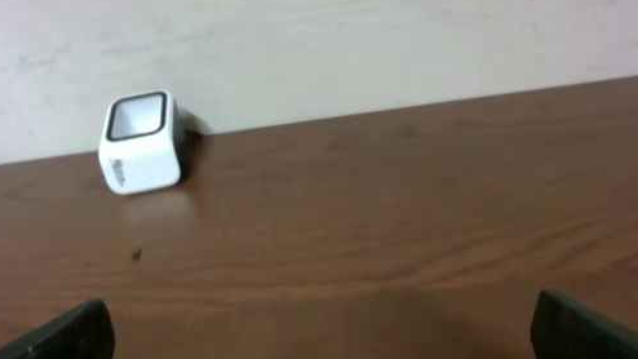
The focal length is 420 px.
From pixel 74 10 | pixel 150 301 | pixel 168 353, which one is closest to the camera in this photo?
pixel 168 353

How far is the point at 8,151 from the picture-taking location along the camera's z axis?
2.117 feet

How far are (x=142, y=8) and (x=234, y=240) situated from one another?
0.347m

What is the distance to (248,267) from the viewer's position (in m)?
0.365

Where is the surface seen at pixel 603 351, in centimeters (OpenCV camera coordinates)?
(4.9, 3.0, 7.2)

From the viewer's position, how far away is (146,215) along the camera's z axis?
0.462 m

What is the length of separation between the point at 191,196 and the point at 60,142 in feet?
1.007

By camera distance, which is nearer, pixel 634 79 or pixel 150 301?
pixel 150 301

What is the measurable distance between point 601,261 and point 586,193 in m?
0.093

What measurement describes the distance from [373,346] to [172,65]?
0.467 m

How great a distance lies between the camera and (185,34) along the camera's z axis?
0.556 m

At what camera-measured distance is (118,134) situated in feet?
1.642

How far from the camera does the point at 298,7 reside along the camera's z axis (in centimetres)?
54.0

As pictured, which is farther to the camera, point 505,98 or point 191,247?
point 505,98

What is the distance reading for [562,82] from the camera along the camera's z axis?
593mm

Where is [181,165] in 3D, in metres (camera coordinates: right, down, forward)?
(-0.171, -0.017, 0.517)

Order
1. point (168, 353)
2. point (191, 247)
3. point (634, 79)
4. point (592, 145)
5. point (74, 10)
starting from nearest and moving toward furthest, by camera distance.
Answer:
point (168, 353), point (191, 247), point (592, 145), point (74, 10), point (634, 79)

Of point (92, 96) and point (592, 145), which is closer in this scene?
point (592, 145)

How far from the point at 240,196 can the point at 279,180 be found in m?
0.050

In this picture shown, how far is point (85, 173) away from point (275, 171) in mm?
282

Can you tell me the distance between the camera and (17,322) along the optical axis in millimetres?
348

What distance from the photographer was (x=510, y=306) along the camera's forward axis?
0.292 m

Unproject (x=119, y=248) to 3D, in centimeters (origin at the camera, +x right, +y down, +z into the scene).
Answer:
(-20.1, 7.0, 41.7)
